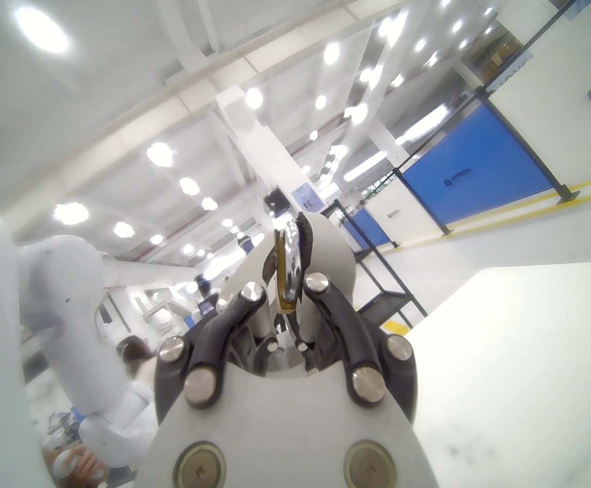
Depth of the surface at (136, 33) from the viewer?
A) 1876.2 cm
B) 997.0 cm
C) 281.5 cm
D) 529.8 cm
C)
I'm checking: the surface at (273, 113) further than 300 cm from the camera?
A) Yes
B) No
A)
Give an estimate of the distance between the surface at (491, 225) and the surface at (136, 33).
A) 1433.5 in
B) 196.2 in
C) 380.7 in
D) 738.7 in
B)
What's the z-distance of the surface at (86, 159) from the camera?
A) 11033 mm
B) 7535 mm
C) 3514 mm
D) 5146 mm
C)
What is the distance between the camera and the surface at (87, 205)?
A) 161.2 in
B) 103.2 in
A)
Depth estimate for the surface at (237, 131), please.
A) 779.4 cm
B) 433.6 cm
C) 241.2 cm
B)
